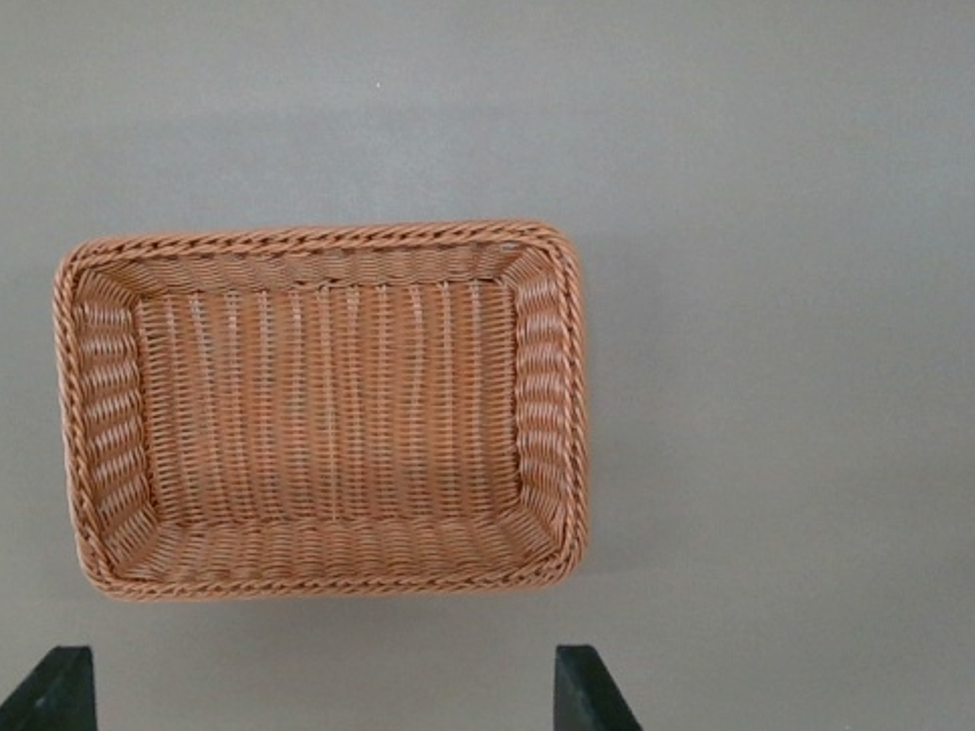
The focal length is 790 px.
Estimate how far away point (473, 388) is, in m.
0.566
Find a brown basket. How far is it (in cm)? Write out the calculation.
Pixel: (313, 410)
Endpoints: (65, 421), (583, 402)
Apparent size = sqrt((583 - 65)**2 + (421 - 402)**2) = 518 px
Actual size ~ 33.9 cm
Depth = focal length * actual size / apparent size = 790 * 33.9 / 518 = 51.7 cm
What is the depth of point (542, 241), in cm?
49.8
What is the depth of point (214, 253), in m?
0.504
